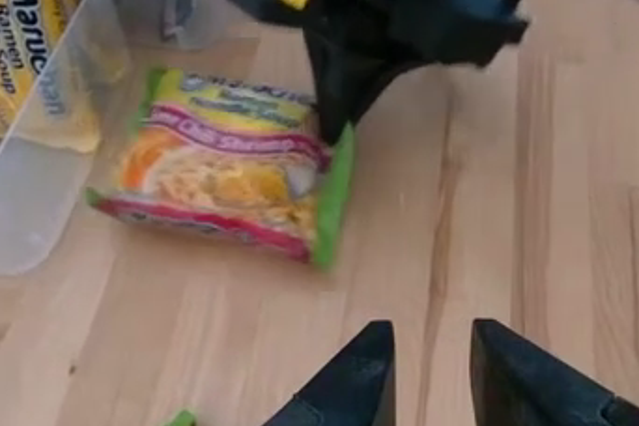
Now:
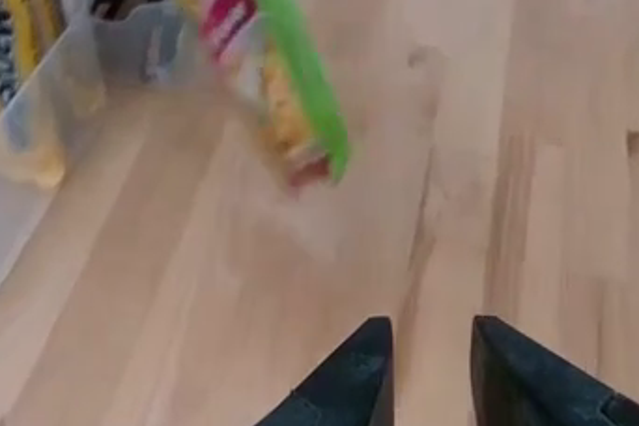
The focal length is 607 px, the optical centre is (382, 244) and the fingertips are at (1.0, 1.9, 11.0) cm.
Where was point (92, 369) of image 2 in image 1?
[147, 316]
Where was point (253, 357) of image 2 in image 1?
[295, 294]
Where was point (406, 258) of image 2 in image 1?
[435, 185]
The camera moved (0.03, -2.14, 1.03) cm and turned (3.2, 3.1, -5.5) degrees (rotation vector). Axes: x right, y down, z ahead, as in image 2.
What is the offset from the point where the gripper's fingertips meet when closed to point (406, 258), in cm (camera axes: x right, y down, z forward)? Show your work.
In image 1: (435, 185)
Lens distortion: small
Without the rotation = (435, 185) rotated by (-3.2, -3.1, 5.5) degrees = (406, 223)
Parallax in y = 223 − 258 = -35 px
Pixels from centre = 223 − 244 = -21 px
Depth = (focal length × move down − pixels from centre × move ahead) / parallax = (607 × (-2.14) − (-21) × 1.03) / (-35) = (-1298.98 − (-21.63)) / (-35) = -1277.35 / (-35) = 36.5 cm
Right of the camera = (x − centre x) × depth / focal length = (406 − 382) × 36.5 / 607 = 1.4 cm
Down from the camera = (y − centre y) × depth / focal length = (258 − 244) × 36.5 / 607 = 0.8 cm
From the fingertips = (right, down, depth) − fingertips = (1.4, 0.8, 36.5) − (1.0, 1.9, 11.0) = (0.4, -1.1, 25.5) cm
Between the fingers? no
